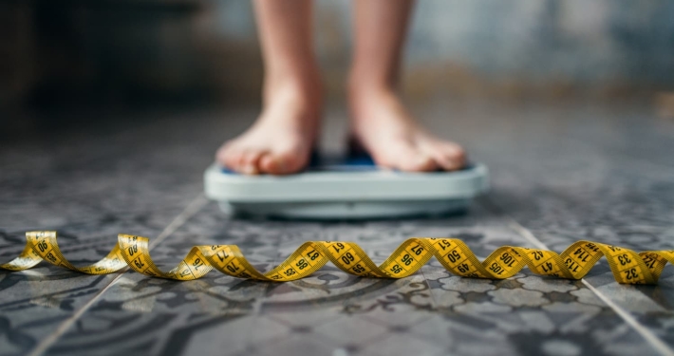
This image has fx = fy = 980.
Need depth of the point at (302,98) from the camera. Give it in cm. 108.7 cm
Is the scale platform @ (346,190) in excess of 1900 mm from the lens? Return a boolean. false
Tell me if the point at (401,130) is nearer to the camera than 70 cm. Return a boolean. false
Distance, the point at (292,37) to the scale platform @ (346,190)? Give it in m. 0.216 m
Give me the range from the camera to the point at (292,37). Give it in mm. 1073 mm
